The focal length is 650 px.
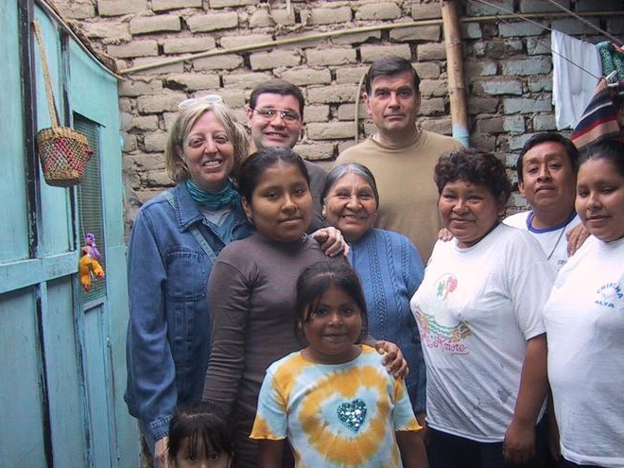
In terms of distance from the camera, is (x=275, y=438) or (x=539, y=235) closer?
(x=275, y=438)

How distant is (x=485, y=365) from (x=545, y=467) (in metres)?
0.43

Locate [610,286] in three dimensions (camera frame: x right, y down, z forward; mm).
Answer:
(804, 140, 1707)

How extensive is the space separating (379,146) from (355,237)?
0.96 m

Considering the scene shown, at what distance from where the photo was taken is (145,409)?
78.8 inches

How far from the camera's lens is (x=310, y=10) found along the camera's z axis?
4.00 m

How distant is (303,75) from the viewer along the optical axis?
401 centimetres

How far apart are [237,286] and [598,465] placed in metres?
1.12

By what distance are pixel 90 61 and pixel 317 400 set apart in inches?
106

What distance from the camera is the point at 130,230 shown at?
4.17 m

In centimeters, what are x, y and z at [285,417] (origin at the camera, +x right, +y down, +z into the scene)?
(-7, 51, 180)

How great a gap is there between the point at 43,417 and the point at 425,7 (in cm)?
305

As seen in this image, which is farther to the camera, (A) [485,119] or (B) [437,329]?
(A) [485,119]

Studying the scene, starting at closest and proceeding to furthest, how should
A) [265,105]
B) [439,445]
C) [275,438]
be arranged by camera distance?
[275,438]
[439,445]
[265,105]

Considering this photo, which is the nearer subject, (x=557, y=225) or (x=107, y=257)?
(x=557, y=225)

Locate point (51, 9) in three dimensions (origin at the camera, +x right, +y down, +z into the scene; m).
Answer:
(-1.23, -1.06, 3.13)

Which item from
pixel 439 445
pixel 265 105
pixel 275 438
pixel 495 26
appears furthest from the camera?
pixel 495 26

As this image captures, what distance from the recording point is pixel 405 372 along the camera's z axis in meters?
1.90

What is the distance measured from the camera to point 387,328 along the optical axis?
2.14 meters

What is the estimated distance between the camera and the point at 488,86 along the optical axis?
391 cm

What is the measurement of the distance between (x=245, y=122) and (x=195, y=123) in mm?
1969

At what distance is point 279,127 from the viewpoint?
2758 mm

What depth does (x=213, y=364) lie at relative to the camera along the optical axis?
1.89m
